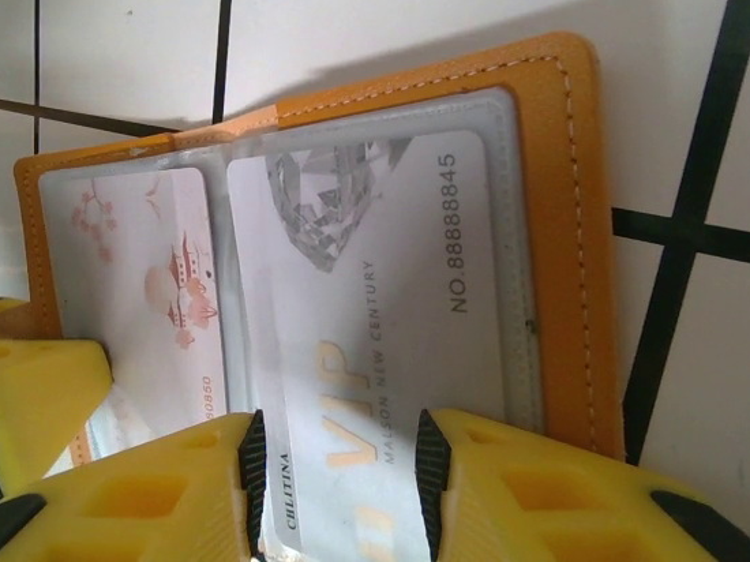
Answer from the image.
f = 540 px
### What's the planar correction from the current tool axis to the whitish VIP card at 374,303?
right: 0.5 cm, then up: 2.1 cm

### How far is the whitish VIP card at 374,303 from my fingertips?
2.4 cm

